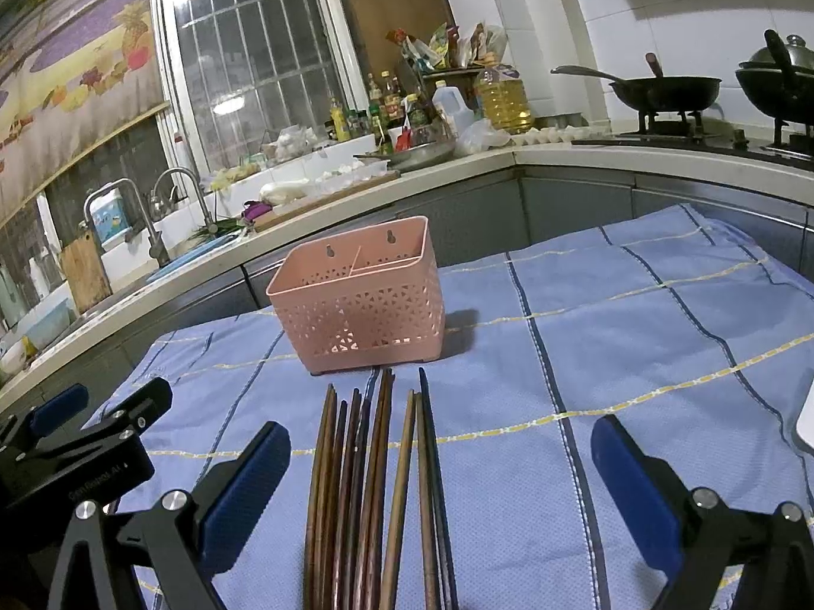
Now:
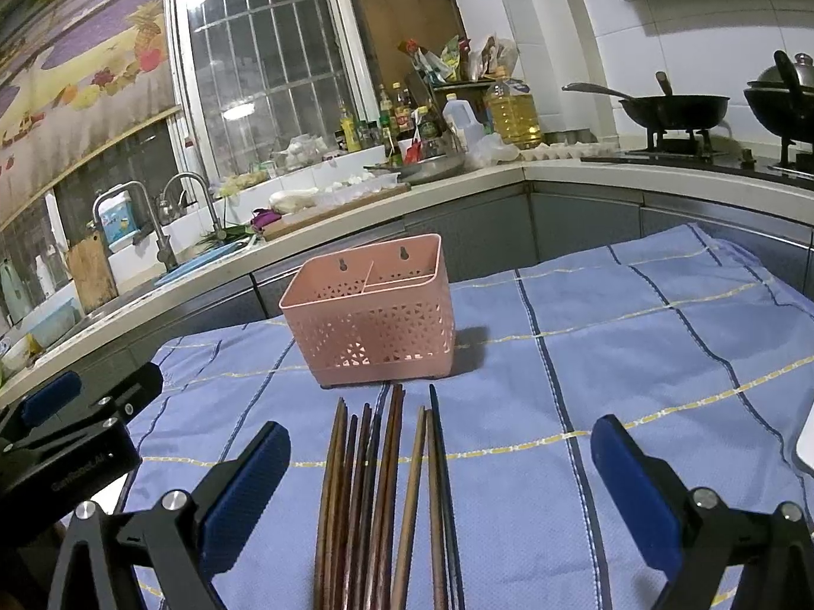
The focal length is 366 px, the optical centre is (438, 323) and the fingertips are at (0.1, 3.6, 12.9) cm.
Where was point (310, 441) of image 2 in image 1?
[301, 430]
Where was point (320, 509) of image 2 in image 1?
[309, 497]
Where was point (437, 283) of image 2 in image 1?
[424, 265]
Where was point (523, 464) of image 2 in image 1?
[513, 447]
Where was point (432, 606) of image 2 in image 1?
[423, 594]
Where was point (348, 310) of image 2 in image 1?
[336, 295]
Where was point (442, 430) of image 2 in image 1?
[432, 414]
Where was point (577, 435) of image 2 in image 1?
[570, 416]
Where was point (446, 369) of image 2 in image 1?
[435, 352]
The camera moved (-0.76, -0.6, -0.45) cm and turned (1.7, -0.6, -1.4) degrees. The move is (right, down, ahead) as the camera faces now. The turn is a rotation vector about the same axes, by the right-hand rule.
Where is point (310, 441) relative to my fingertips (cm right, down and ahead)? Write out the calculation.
In image 1: (301, 430)
Lens distortion: too large to triangulate
Depth by eye ≈ 31.4 cm
Right of the camera ≈ -11.9 cm
Down from the camera ≈ 11.0 cm
Offset = (right, down, depth) - fingertips = (-11.9, 11.0, 31.4) - (0.1, 3.6, 12.9) = (-12.0, 7.4, 18.5) cm
Between the fingers? no
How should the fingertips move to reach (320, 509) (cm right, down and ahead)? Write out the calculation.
In image 1: (309, 497)
Lens distortion: too large to triangulate
Depth by eye ≈ 24.3 cm
Right of the camera ≈ -9.0 cm
Down from the camera ≈ 14.2 cm
Offset = (right, down, depth) - fingertips = (-9.0, 14.2, 24.3) - (0.1, 3.6, 12.9) = (-9.1, 10.6, 11.4) cm
Between the fingers? no
